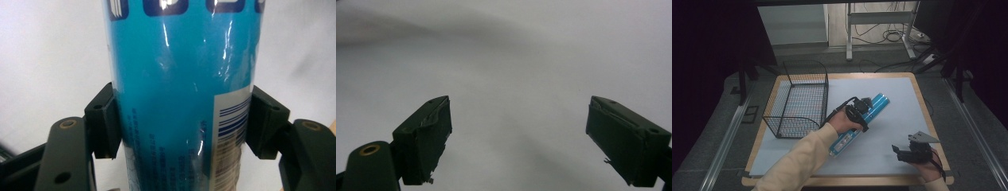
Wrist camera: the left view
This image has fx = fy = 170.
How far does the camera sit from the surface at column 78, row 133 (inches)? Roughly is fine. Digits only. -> 3
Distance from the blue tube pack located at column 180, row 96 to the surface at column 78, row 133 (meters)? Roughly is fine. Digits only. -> 0.04
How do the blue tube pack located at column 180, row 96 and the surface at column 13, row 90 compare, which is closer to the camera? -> blue tube pack located at column 180, row 96
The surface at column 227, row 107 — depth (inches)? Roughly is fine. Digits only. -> 3
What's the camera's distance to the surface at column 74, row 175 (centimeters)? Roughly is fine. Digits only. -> 5
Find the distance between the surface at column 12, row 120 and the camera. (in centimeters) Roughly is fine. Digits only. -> 17
